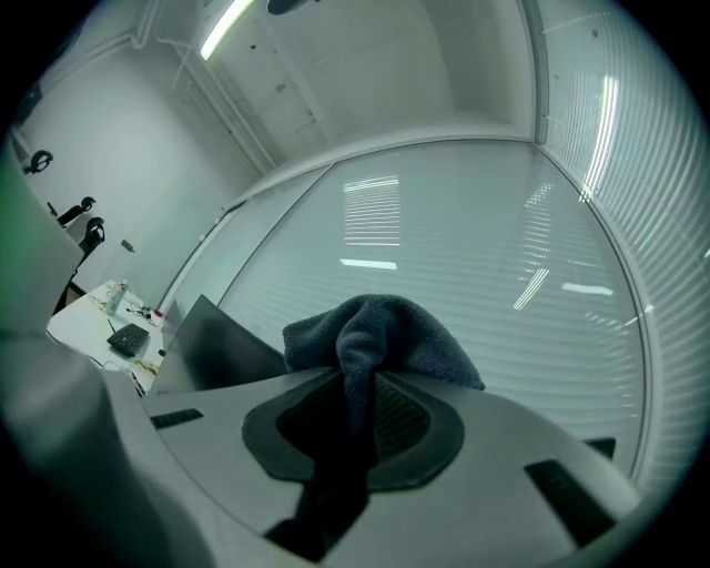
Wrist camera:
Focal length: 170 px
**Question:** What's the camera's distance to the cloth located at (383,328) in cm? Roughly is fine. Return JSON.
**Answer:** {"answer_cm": 9}

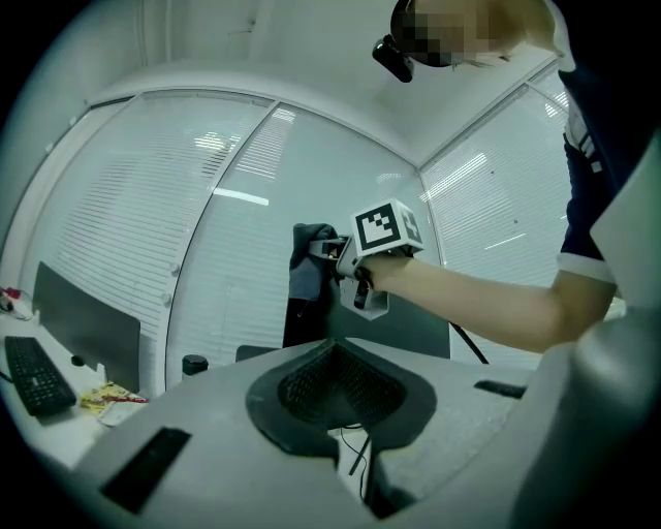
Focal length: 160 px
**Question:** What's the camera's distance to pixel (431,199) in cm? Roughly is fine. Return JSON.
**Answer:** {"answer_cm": 108}

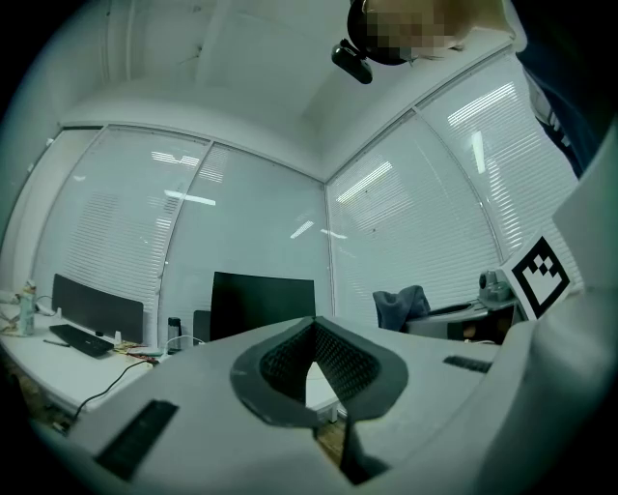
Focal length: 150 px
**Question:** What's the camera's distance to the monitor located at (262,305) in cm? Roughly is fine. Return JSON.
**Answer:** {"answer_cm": 76}

